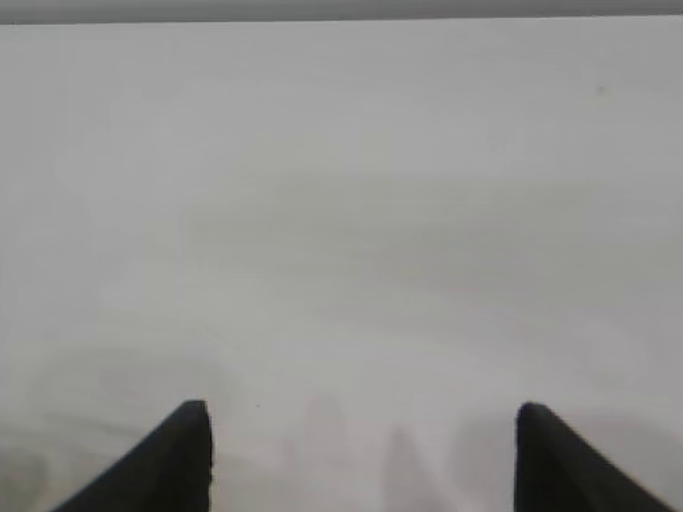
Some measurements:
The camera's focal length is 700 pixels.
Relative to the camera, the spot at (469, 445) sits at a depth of 271 mm.
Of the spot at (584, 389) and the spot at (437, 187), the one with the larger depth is the spot at (437, 187).
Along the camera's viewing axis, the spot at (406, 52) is 383 mm out.
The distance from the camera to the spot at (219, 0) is 468 mm.
